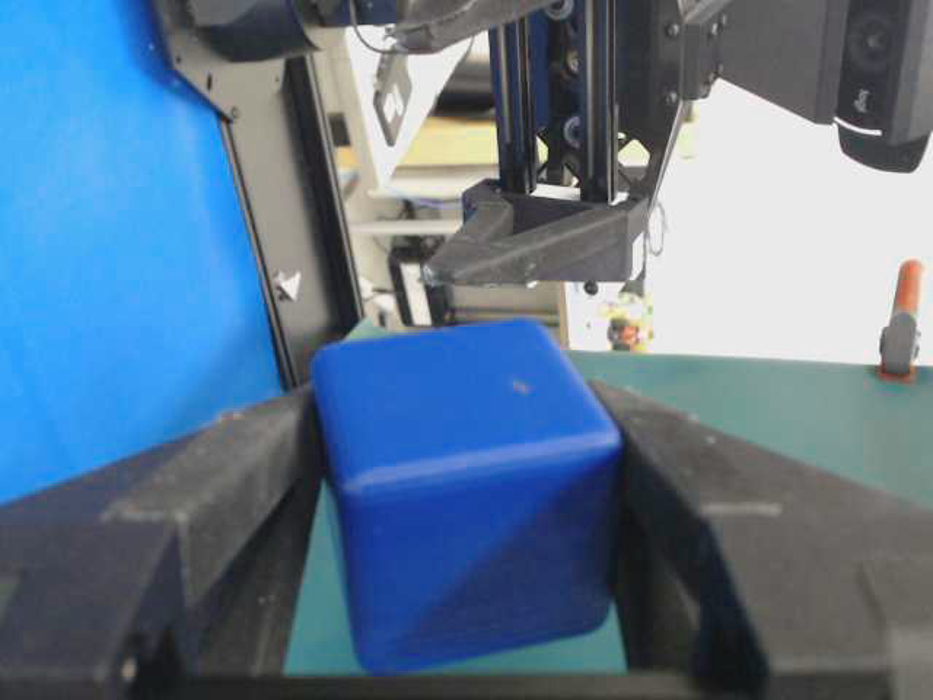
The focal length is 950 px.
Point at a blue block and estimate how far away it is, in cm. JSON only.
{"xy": [474, 448], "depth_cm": 12.4}
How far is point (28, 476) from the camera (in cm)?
53.2
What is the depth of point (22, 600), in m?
0.078
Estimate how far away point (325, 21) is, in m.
0.634
